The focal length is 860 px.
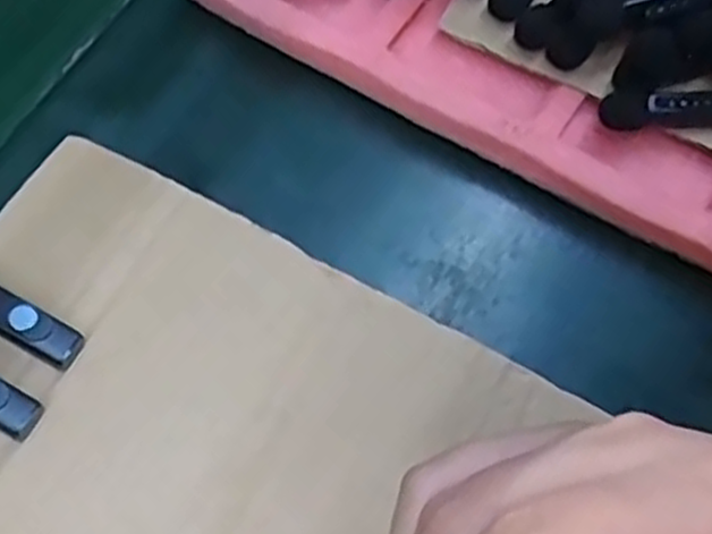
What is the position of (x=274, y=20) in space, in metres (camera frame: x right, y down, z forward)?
(-0.041, -0.124, 0.435)

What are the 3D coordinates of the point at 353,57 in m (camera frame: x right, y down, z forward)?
(-0.002, -0.104, 0.430)

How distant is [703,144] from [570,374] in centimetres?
13.5

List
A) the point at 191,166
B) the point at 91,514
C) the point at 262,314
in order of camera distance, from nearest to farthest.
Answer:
the point at 91,514
the point at 262,314
the point at 191,166

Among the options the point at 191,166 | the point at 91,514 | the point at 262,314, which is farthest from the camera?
the point at 191,166

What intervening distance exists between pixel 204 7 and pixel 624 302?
0.262 meters

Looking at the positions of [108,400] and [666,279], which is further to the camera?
[666,279]

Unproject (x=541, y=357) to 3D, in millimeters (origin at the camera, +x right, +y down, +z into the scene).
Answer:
(86, 42, 407)

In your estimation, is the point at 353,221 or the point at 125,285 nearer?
the point at 125,285

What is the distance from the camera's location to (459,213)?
0.433 m

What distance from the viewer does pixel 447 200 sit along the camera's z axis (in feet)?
1.431

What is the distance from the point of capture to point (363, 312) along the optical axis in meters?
0.359

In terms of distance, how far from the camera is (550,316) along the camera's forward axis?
41.5 cm

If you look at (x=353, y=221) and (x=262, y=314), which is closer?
(x=262, y=314)

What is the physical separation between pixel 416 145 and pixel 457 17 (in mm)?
69

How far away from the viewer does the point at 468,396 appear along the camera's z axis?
34.9cm

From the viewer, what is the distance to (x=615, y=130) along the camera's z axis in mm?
433

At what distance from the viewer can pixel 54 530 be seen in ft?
1.017

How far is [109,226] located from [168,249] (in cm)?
2.7

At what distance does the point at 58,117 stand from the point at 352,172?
15.3 centimetres

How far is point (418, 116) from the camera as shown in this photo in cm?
43.8

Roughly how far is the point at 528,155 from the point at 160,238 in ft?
0.599

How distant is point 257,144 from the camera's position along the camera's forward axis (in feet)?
1.414
